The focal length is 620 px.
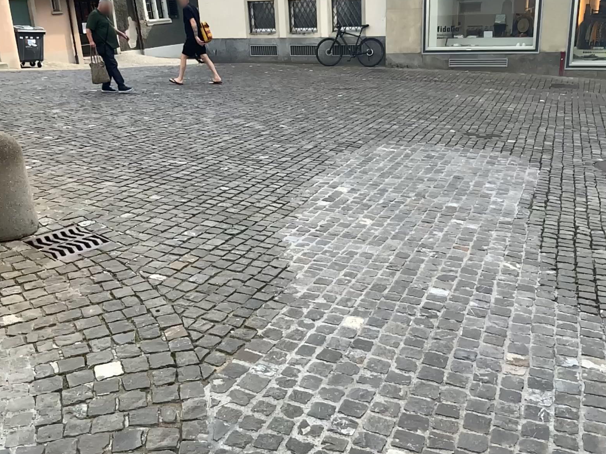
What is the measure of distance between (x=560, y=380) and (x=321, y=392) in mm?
1031

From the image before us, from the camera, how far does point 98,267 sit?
367cm

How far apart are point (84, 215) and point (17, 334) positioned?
5.85 feet

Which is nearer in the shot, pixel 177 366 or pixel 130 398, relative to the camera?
pixel 130 398

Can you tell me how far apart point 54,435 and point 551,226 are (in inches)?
150

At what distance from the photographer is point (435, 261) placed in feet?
12.9

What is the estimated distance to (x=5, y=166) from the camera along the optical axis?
13.1ft

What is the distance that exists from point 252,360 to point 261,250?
4.35 ft

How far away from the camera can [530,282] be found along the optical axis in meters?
3.69

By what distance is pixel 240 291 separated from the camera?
133 inches

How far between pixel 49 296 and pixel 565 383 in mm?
2565

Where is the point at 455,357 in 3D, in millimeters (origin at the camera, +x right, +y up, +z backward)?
(691, -592, -2813)

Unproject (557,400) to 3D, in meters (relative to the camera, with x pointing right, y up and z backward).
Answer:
(1.03, -0.70, -2.51)

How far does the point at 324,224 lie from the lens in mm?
4515

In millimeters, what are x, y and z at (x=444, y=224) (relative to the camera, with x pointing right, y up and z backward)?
(1054, 22, -4631)

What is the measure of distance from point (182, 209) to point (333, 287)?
173cm

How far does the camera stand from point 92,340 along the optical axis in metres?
2.86

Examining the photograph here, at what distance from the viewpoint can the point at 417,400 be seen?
8.17 ft

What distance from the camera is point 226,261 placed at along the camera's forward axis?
3.77 m
